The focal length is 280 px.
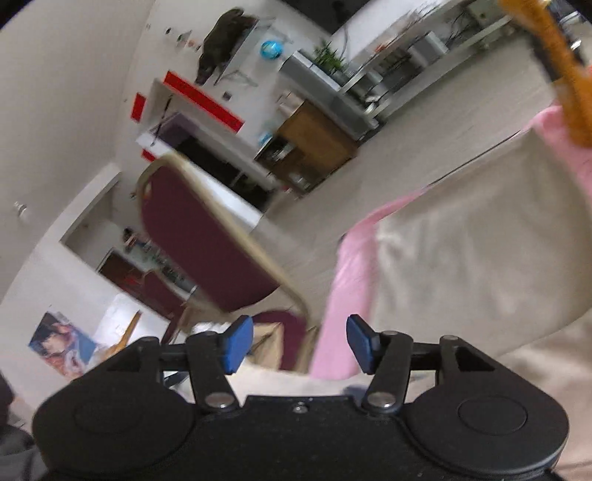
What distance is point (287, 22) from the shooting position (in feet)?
5.50

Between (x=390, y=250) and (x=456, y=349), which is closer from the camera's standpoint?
(x=456, y=349)

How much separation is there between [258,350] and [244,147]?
9.796ft

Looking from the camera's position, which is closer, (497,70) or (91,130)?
(497,70)

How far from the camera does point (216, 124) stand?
112.97 inches

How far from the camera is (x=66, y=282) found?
2.51m

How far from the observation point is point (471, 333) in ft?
0.92

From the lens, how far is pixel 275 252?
7.948 feet

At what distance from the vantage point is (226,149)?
3568mm

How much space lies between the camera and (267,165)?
8.377 ft

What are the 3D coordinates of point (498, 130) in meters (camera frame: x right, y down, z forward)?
(0.890, -0.571, 0.920)

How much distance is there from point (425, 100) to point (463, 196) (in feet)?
6.03

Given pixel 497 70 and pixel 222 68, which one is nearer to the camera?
pixel 497 70

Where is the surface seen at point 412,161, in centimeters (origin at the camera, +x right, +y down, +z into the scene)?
(62.8, -54.0, 141.9)

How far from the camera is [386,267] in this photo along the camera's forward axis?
0.50 meters

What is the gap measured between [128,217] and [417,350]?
549.0cm

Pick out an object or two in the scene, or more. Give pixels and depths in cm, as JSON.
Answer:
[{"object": "pink garment", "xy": [344, 296], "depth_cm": 55.4}, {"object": "cream cloth", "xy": [463, 252], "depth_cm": 36.3}, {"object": "wooden cabinet", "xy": [315, 137], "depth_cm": 216.2}]

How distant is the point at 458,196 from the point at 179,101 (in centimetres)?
337.6
